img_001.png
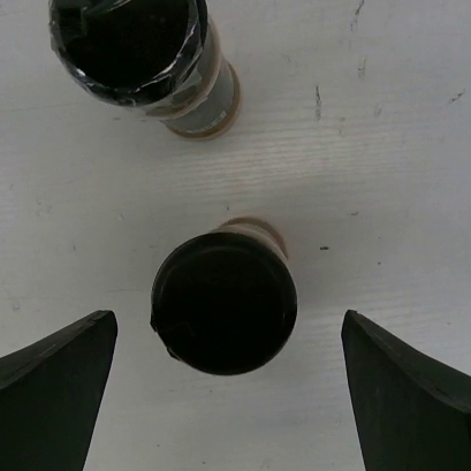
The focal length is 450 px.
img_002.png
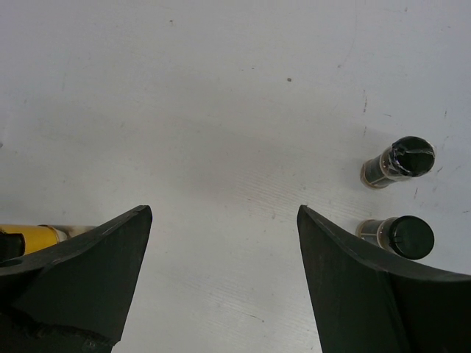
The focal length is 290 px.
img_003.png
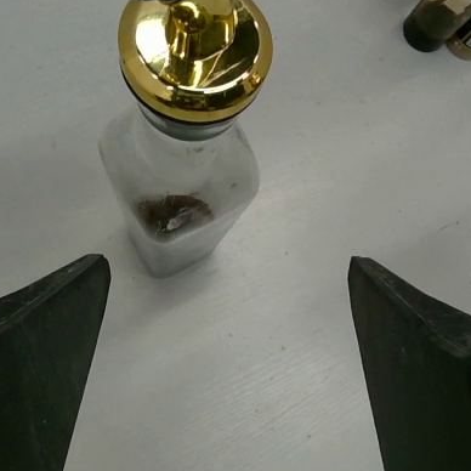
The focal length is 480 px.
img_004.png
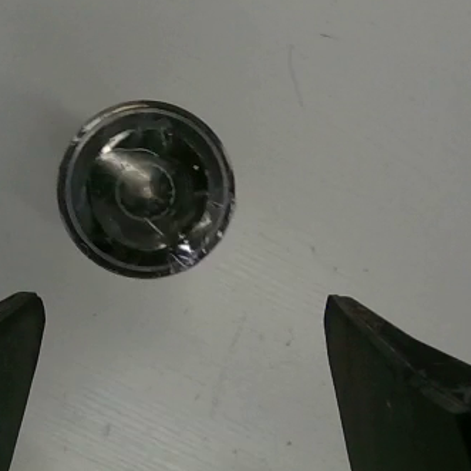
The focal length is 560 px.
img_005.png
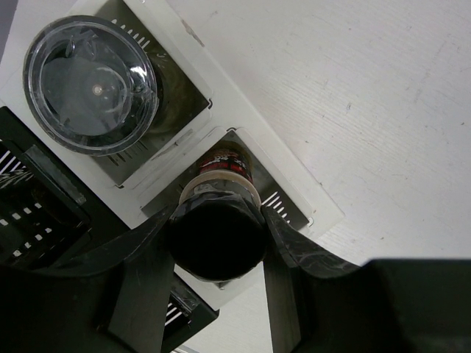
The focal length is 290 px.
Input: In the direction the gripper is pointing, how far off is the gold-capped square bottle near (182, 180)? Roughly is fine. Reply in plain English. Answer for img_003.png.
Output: Around 3 cm to go.
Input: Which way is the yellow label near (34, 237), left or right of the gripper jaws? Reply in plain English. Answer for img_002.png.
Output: Confirmed: left.
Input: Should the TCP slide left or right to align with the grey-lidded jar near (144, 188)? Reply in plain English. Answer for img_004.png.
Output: I'd say left.
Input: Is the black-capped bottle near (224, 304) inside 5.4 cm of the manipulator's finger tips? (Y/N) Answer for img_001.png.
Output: Y
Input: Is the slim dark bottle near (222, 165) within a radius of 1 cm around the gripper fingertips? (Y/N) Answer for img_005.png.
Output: N
